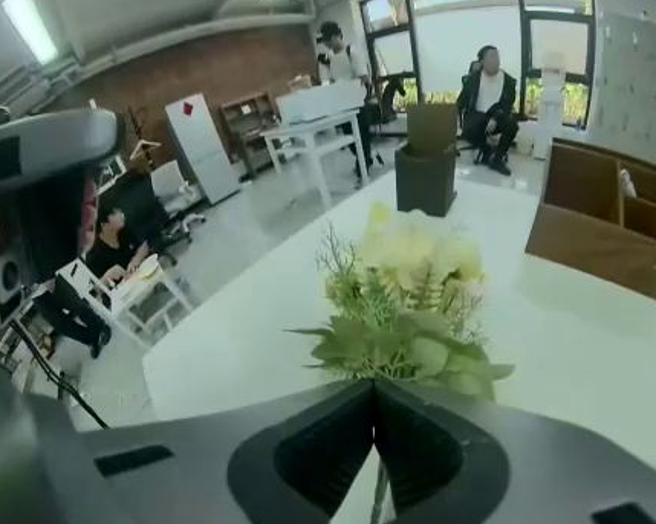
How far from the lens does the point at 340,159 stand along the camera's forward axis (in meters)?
3.263

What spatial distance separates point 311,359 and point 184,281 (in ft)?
7.078

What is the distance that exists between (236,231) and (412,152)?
234.7 centimetres

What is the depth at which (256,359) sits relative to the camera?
230 mm

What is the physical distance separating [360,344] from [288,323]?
0.130 meters

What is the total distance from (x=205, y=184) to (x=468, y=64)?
13.495ft

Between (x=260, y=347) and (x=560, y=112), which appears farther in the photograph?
(x=560, y=112)

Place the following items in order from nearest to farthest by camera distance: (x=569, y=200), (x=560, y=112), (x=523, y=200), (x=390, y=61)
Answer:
(x=569, y=200)
(x=523, y=200)
(x=560, y=112)
(x=390, y=61)

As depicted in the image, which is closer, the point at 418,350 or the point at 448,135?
the point at 418,350

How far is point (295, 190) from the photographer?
9.282 feet

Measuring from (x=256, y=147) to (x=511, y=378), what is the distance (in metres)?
4.507

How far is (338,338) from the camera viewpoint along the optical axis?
0.498 feet

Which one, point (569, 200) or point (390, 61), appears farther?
point (390, 61)

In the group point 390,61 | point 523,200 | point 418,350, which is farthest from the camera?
point 390,61

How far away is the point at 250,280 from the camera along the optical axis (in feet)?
1.101

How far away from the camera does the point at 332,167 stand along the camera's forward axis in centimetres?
306.9

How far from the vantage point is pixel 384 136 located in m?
3.875

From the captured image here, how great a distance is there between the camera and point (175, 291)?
132.7cm

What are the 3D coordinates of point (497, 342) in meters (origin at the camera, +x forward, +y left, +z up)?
(0.157, -0.143, -0.071)

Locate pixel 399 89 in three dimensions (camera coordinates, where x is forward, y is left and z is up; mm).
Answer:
(2843, -953, 2577)

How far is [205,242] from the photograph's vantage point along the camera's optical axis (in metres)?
2.437

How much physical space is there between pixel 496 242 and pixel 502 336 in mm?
141

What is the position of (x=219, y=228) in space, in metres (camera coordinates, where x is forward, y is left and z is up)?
(2.596, 1.246, 0.382)
